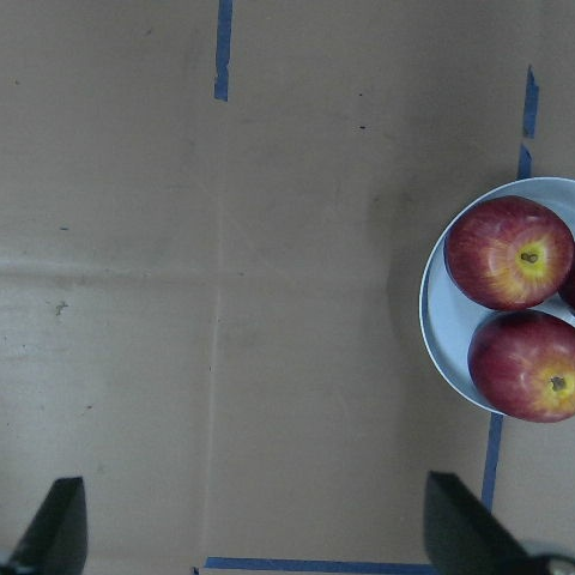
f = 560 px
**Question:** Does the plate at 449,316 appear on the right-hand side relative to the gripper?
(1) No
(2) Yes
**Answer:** (2) Yes

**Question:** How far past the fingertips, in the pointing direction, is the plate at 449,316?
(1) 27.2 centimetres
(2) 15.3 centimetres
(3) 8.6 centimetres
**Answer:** (1) 27.2 centimetres

